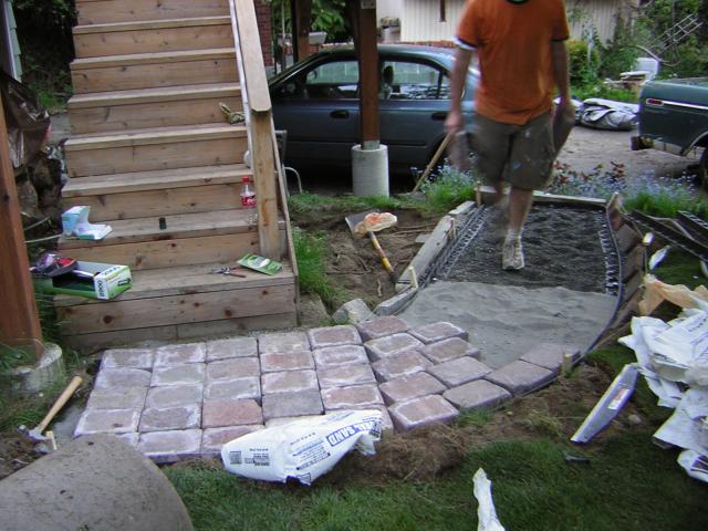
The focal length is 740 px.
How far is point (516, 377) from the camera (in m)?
3.02
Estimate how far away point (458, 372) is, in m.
3.05
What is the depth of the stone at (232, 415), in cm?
282.5
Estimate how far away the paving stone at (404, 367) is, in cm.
314.2
